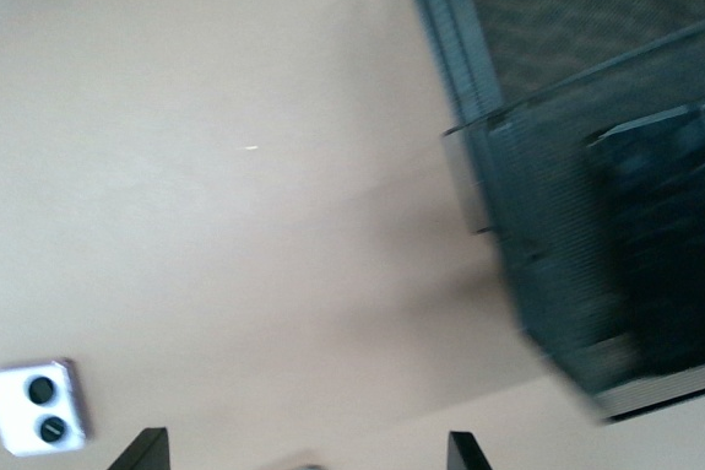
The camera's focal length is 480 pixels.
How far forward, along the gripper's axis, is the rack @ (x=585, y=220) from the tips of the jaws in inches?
5.0

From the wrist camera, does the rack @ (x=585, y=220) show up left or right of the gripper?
right

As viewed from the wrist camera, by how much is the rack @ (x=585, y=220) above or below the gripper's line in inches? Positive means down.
-3.0

